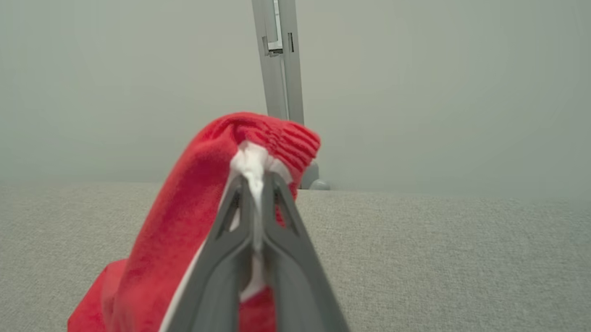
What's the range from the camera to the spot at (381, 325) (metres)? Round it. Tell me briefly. Estimated at 0.27 m.
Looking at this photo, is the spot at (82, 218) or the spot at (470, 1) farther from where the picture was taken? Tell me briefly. The spot at (470, 1), it's more distant.
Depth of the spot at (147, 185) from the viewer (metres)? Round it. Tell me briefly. 0.48 m.
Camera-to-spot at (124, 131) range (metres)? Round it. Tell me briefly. 0.79 m or so.
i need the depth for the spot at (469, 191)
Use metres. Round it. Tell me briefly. About 0.72 m.
